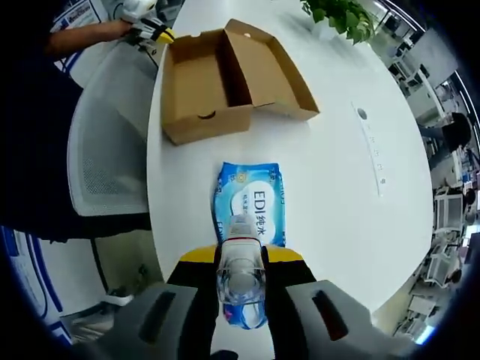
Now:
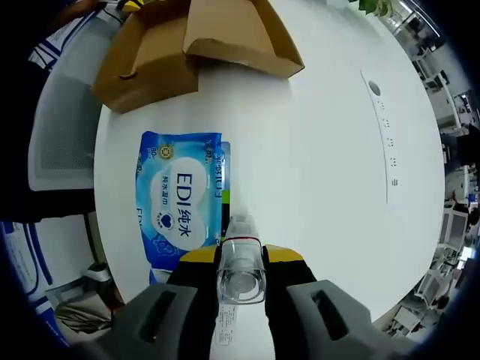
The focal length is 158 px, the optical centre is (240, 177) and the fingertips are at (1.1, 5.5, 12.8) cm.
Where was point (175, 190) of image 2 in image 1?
[253, 203]
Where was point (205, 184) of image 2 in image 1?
[273, 197]
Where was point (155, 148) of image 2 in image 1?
[234, 174]
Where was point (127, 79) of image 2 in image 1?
[204, 118]
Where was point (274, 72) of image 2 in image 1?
[299, 118]
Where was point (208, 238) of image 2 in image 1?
[275, 236]
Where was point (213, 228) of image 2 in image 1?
[281, 227]
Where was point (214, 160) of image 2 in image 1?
[278, 181]
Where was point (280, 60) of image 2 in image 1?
[306, 111]
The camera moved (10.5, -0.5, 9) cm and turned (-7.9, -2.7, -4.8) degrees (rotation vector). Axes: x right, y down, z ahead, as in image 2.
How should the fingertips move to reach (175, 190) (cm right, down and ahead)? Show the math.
Same point in image 1: (253, 203)
Lens distortion: small
With the camera's turn undone = (253, 203) rotated by (7.9, 2.7, 4.8) degrees = (259, 182)
Disparity in x = 259 − 175 = 84 px
Pixels from centre = 259 − 240 = 19 px
Depth = (focal length × move right − pixels from centre × move ahead) ÷ disparity = (158 × 10.5 − 19 × 9) ÷ 84 = (1659 − 171) ÷ 84 = 1488 ÷ 84 = 17.7 cm
Right of the camera ≈ -7.7 cm
Down from the camera ≈ 1.6 cm
Offset = (right, down, depth) − fingertips = (-7.7, 1.6, 17.7) − (1.1, 5.5, 12.8) = (-8.8, -3.9, 4.9) cm
Would the fingertips close on that exact spot? no
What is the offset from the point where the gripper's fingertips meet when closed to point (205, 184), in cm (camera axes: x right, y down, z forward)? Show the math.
Same point in image 1: (273, 197)
Lens distortion: small
With the camera's turn undone = (273, 197) rotated by (7.9, 2.7, 4.8) degrees = (280, 178)
Disparity in x = 280 − 205 = 75 px
Pixels from centre = 280 − 240 = 40 px
Depth = (focal length × move right − pixels from centre × move ahead) ÷ disparity = (158 × 10.5 − 40 × 9) ÷ 75 = (1659 − 360) ÷ 75 = 1299 ÷ 75 = 17.3 cm
Right of the camera = (x − centre x) × depth ÷ focal length = (205 − 240) × 17.3 ÷ 158 = -3.8 cm
Down from the camera = (y − centre y) × depth ÷ focal length = (184 − 177) × 17.3 ÷ 158 = 0.8 cm
Offset = (right, down, depth) − fingertips = (-3.8, 0.8, 17.3) − (1.1, 5.5, 12.8) = (-4.9, -4.7, 4.5) cm
Would the fingertips close on that exact spot? no
